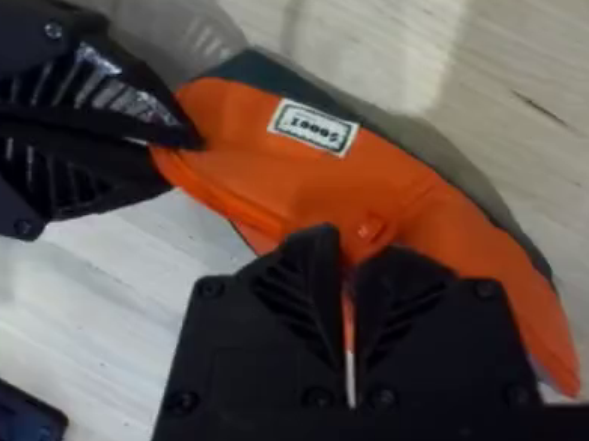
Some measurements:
(1) The bag located at (x=309, y=128) is less than 50 cm from camera, true?
Solution: yes
(2) Kindly provide the distance between the bag located at (x=309, y=128) and the spot at pixel (x=390, y=277). Answer in cm. Roughly is fine.
Solution: I get 9 cm.
(3) Along the viewing direction, how far away is the spot at pixel (x=45, y=358)? Answer in cm. Roughly is fine.
Solution: The depth is 43 cm.
(4) how far away is the spot at pixel (x=508, y=285) from the camera in this shot
Answer in cm. Roughly is fine.
Solution: Estimated at 22 cm.
